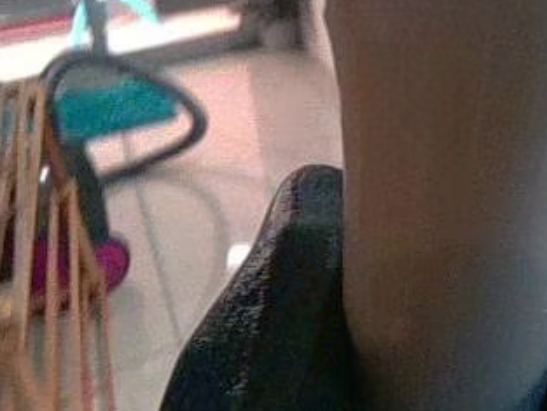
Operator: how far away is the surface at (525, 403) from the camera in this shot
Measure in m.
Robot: 0.063 m
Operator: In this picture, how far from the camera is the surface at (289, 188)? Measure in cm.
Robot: 8.0 cm
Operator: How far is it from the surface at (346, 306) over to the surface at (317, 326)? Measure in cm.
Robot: 0.5 cm
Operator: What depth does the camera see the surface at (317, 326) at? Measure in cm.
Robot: 6.1 cm
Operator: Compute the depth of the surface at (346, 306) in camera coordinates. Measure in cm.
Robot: 6.5 cm
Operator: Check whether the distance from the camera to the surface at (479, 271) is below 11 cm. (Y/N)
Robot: Y
